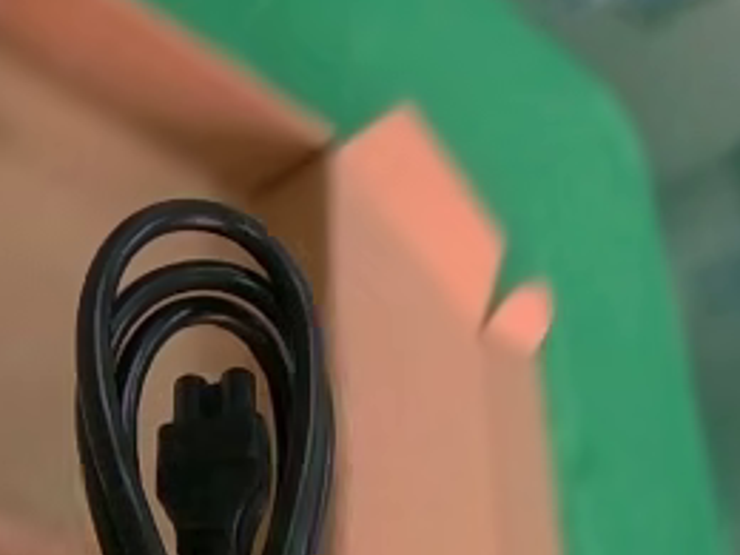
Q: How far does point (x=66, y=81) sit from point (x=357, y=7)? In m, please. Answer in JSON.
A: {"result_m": 0.275}
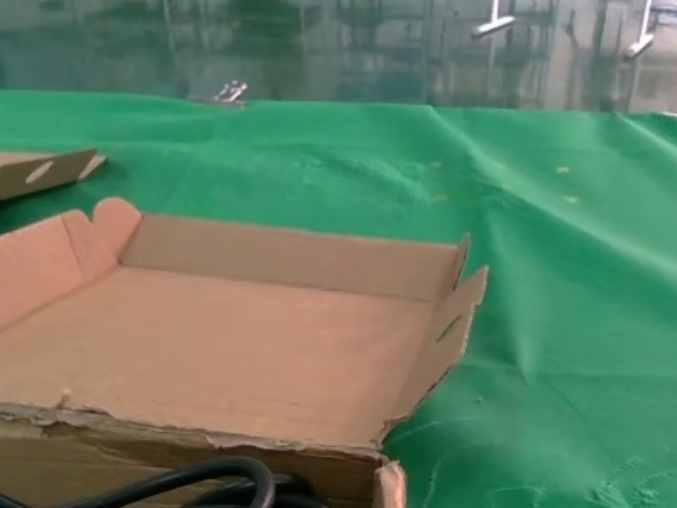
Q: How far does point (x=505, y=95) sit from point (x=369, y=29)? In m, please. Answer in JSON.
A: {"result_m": 1.157}
